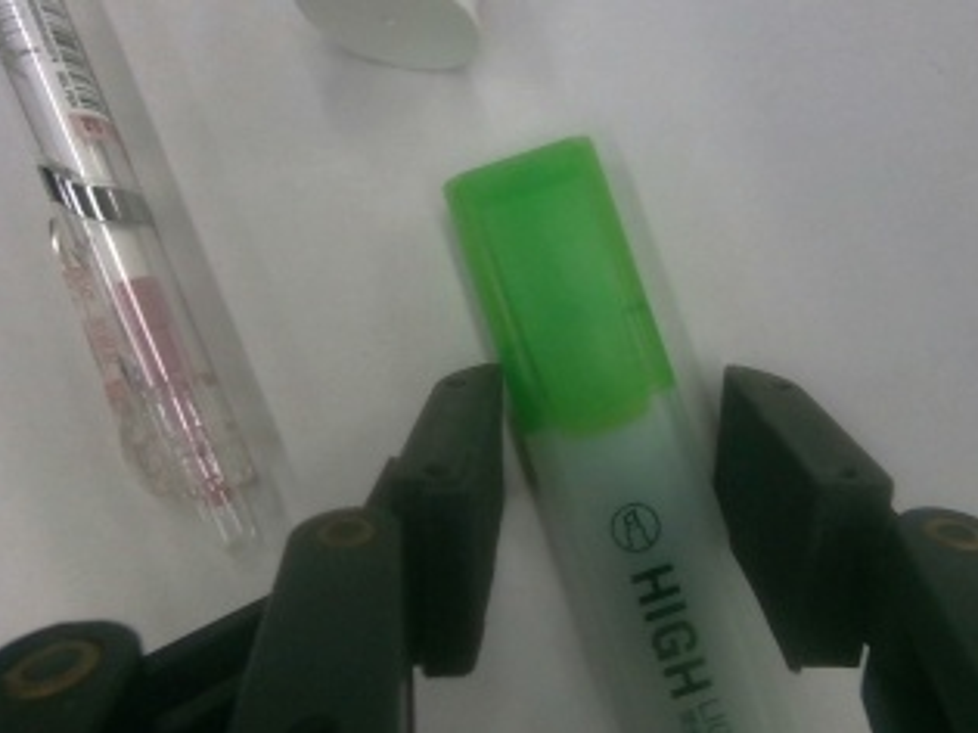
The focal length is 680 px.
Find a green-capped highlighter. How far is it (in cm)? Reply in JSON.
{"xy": [675, 628], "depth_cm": 9.3}
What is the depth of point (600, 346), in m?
0.094
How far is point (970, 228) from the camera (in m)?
0.109
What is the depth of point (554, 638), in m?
0.107
